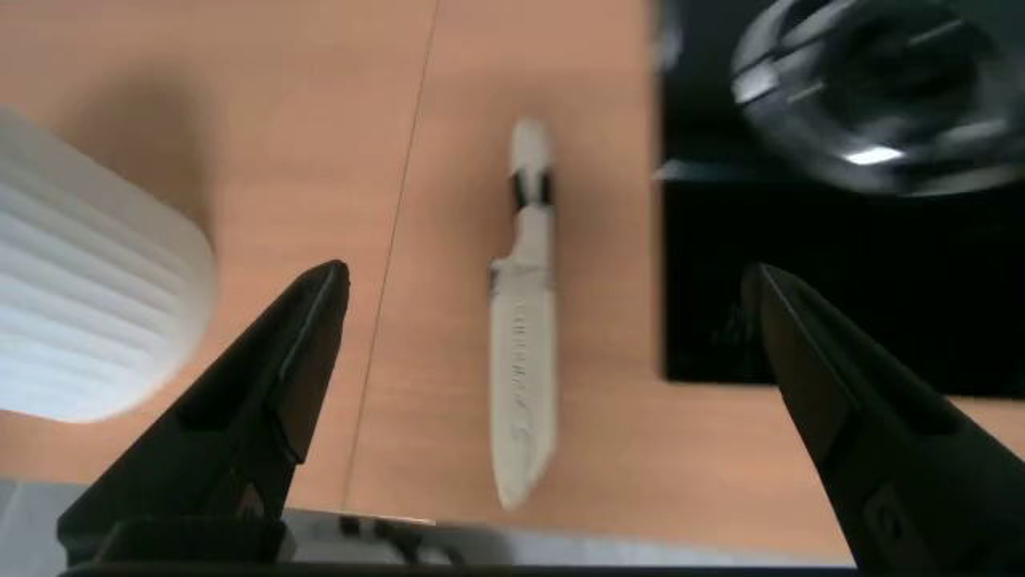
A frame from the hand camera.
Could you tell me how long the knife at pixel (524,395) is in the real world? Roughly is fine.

It's 27 cm long.

